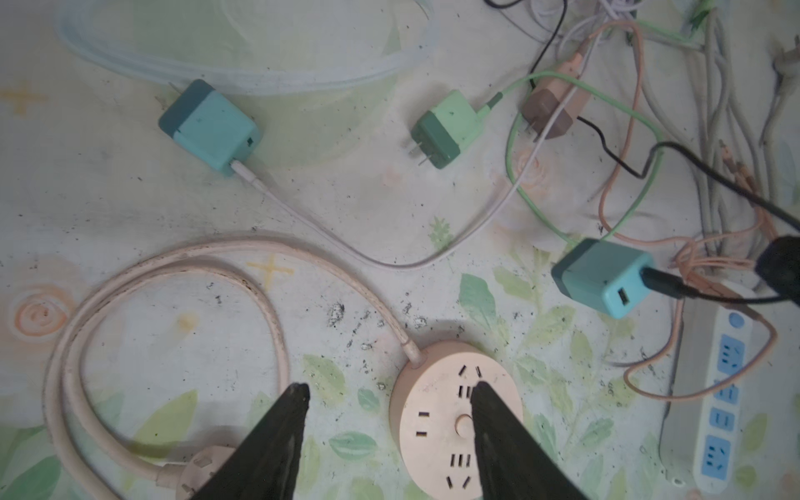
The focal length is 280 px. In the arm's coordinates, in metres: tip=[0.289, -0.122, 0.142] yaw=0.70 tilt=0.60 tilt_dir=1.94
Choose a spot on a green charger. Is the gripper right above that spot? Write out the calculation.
Green charger: pixel (446, 128)
Going straight down, the gripper lands at: (350, 327)
Offset right in the picture ≈ 0.070 m
Offset up in the picture ≈ 0.145 m
Picture right, in the arm's axes = (cos(yaw), sin(yaw)) = (cos(0.70), sin(0.70)) = (0.765, 0.644)
Picture up, in the arm's axes = (-sin(yaw), cos(yaw)) = (-0.644, 0.765)
Move = offset right × picture right + offset up × picture up = 0.070 × (0.765, 0.644) + 0.145 × (-0.644, 0.765) = (-0.040, 0.156) m
Goal = tip + move = (0.289, -0.122) + (-0.040, 0.156) = (0.249, 0.034) m
Length of the move = √((-0.040)² + 0.156²) = 0.161 m
Lined up (within 0.02 m)? 0.161 ≥ 0.02, so no
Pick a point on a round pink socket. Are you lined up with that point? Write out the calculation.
Round pink socket: pixel (436, 432)
Going straight down, the gripper lands at: (350, 327)
Offset right in the picture ≈ 0.060 m
Offset up in the picture ≈ -0.067 m
Picture right, in the arm's axes = (cos(yaw), sin(yaw)) = (cos(0.70), sin(0.70)) = (0.765, 0.644)
Picture up, in the arm's axes = (-sin(yaw), cos(yaw)) = (-0.644, 0.765)
Move = offset right × picture right + offset up × picture up = 0.060 × (0.765, 0.644) + (-0.067) × (-0.644, 0.765) = (0.089, -0.013) m
Goal = tip + move = (0.289, -0.122) + (0.089, -0.013) = (0.378, -0.135) m
Length of the move = √(0.089² + (-0.013)²) = 0.090 m
Lined up (within 0.02 m)? 0.090 ≥ 0.02, so no
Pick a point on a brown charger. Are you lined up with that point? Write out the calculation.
Brown charger: pixel (551, 111)
Going straight down, the gripper lands at: (350, 327)
Offset right in the picture ≈ 0.170 m
Offset up in the picture ≈ 0.171 m
Picture right, in the arm's axes = (cos(yaw), sin(yaw)) = (cos(0.70), sin(0.70)) = (0.765, 0.644)
Picture up, in the arm's axes = (-sin(yaw), cos(yaw)) = (-0.644, 0.765)
Move = offset right × picture right + offset up × picture up = 0.170 × (0.765, 0.644) + 0.171 × (-0.644, 0.765) = (0.020, 0.240) m
Goal = tip + move = (0.289, -0.122) + (0.020, 0.240) = (0.309, 0.118) m
Length of the move = √(0.020² + 0.240²) = 0.241 m
Lined up (within 0.02 m)? 0.241 ≥ 0.02, so no
